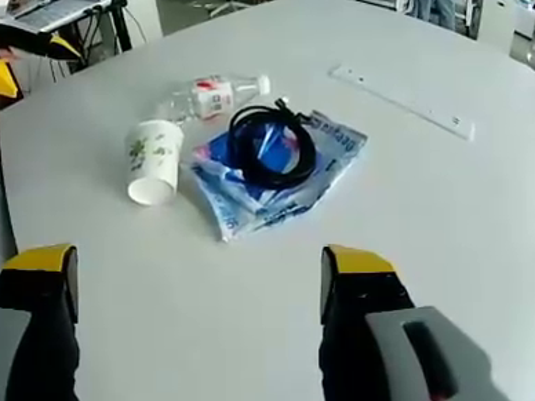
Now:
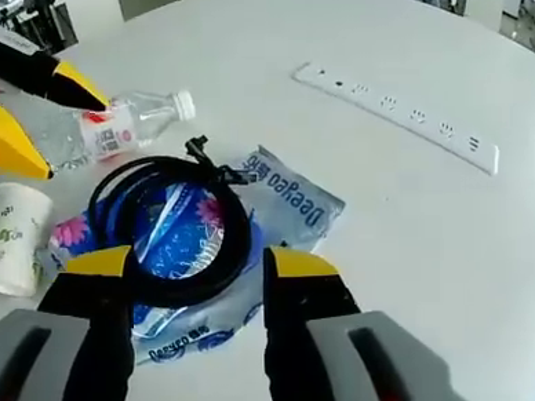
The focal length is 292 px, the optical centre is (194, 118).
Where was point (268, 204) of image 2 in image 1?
[322, 140]
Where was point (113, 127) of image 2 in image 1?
[220, 93]
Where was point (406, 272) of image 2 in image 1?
[407, 183]
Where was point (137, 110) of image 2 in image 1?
[234, 85]
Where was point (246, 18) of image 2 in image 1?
[290, 31]
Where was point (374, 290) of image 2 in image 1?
[389, 190]
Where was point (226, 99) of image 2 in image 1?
[285, 86]
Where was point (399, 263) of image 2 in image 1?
[403, 178]
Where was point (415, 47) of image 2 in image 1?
[419, 58]
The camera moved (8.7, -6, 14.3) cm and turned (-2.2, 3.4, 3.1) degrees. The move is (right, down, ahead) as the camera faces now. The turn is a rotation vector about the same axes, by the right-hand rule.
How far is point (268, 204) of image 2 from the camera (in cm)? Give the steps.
In image 1: (322, 140)
Lens distortion: too large to triangulate
Depth by eye ≈ 21.4 cm
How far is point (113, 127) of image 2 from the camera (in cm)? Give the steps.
In image 1: (220, 93)
Lens distortion: small
Corrected for the turn = (220, 93) rotated by (2.2, -3.4, -3.1) degrees = (201, 81)
Disparity in x = 201 − 113 = 88 px
Pixels from centre = 201 − 194 = 7 px
Depth = (focal length × move right − pixels from centre × move ahead) / disparity = (292 × 8.7 − 7 × 14.3) / 88 = (2540.4 − 100.1) / 88 = 2440.3 / 88 = 27.7 cm
